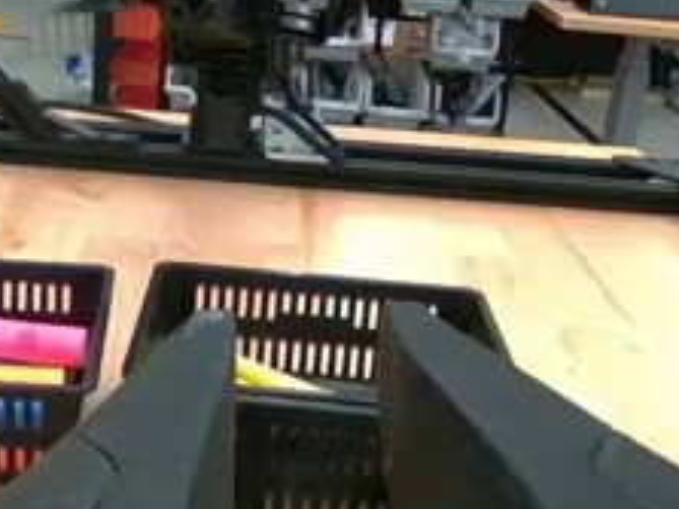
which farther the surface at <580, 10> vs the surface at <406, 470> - the surface at <580, 10>
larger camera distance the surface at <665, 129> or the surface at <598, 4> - the surface at <665, 129>
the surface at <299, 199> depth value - 730 mm
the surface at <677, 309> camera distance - 618 mm
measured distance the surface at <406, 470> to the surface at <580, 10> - 2168 mm
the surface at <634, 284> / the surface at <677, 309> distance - 35 mm
